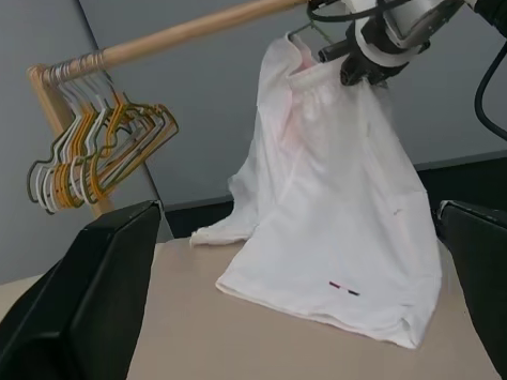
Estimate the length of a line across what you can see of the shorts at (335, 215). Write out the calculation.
True span: about 27.1 cm
Endpoints: (296, 315), (386, 90)
Span in pixels = sqrt((386 - 296)^2 + (315 - 90)^2) = 242 px
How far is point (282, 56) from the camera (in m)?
0.554
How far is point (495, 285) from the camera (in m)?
0.081
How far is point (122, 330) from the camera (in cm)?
7.5
